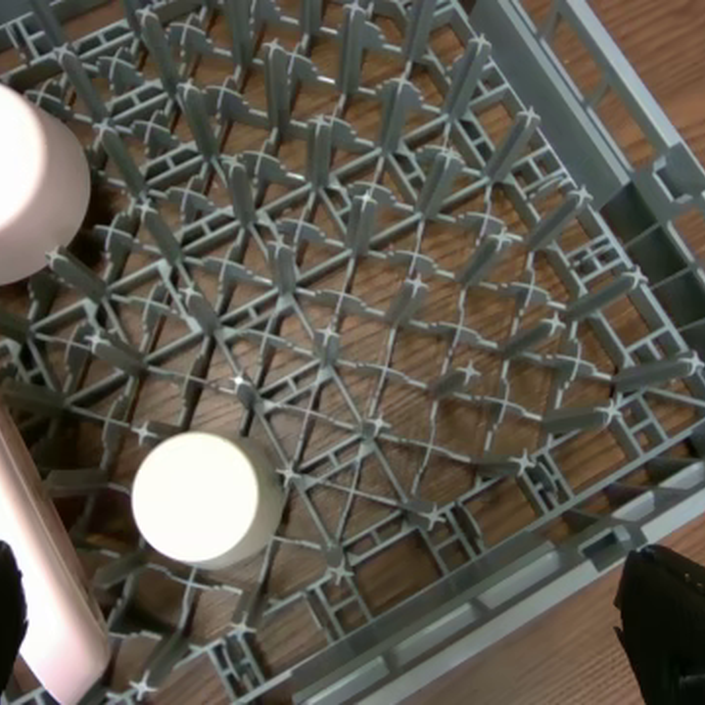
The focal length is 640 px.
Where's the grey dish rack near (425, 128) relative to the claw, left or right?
Right.
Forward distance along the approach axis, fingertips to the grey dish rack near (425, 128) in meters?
About 0.379 m.
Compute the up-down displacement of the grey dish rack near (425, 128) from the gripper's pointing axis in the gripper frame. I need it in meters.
0.029 m up.
